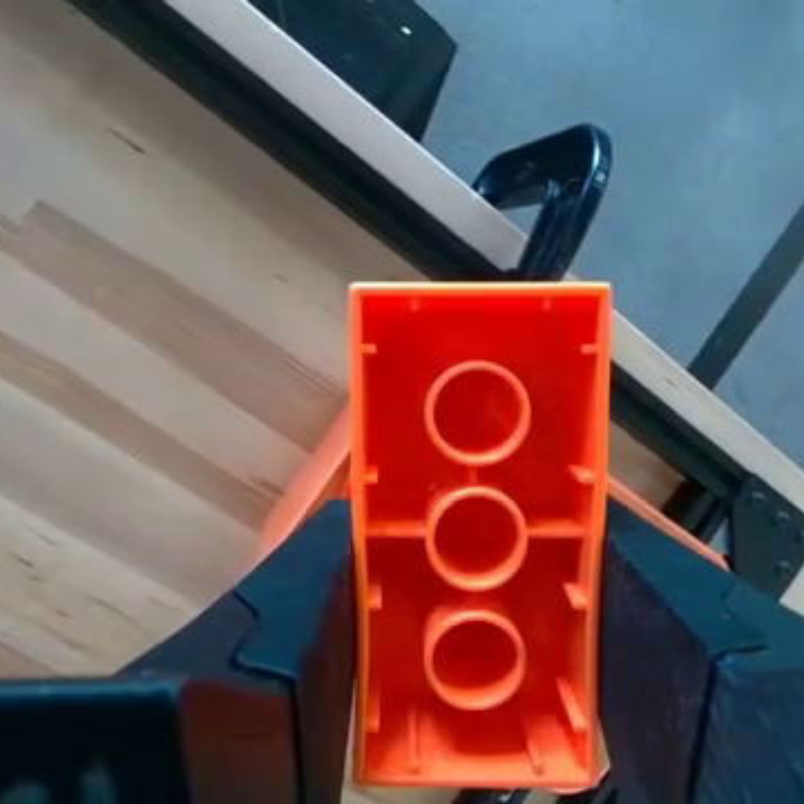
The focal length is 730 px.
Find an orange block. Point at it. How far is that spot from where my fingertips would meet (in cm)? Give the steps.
Where the fingertips would meet: pixel (463, 526), depth ≈ 10.9 cm
Orange block: pixel (479, 356), depth ≈ 9.0 cm
Forward = object depth - fingertip depth = 9.0 - 10.9 = -1.9 cm
Right of the fingertips ≈ 0.0 cm
Down from the fingertips ≈ -2.4 cm
Distance = sqrt(forward^2 + right^2 + down^2) = sqrt((-1.9)^2 + 0.0^2 + (-2.4)^2) = 3.1 cm
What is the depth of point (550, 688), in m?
0.094
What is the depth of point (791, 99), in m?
1.329
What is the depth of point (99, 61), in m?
0.291
